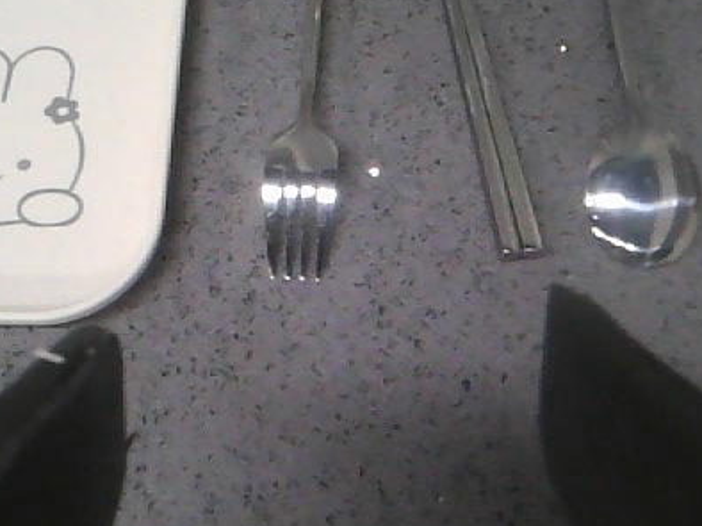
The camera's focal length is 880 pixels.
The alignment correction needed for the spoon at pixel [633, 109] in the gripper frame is 105 millimeters to the right and 27 millimeters down.
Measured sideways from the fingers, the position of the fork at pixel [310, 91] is 8 millimeters to the left.
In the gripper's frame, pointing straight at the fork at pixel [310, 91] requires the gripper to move down.
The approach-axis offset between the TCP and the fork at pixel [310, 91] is 200 millimeters.
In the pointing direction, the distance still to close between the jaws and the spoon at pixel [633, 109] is 196 millimeters.
